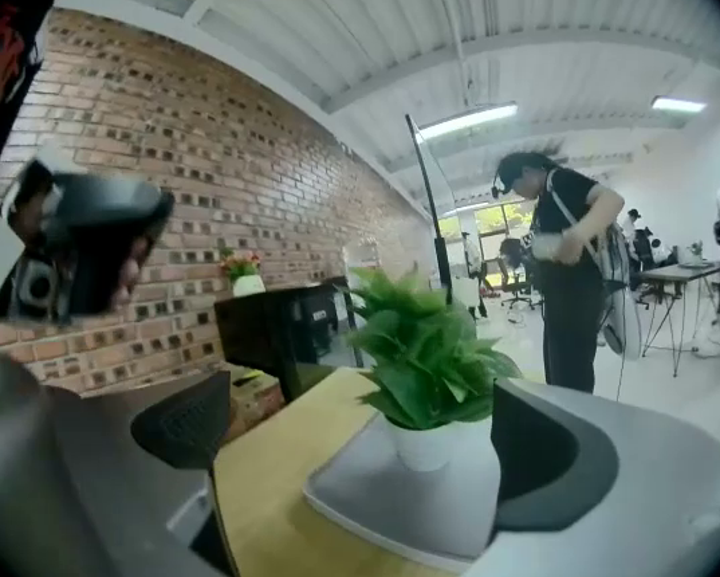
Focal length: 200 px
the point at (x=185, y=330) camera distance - 0.606 m
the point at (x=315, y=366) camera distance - 0.621 m
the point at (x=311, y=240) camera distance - 1.301 m
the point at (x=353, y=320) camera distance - 0.835 m
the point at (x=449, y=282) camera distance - 0.696 m
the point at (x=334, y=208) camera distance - 1.579 m
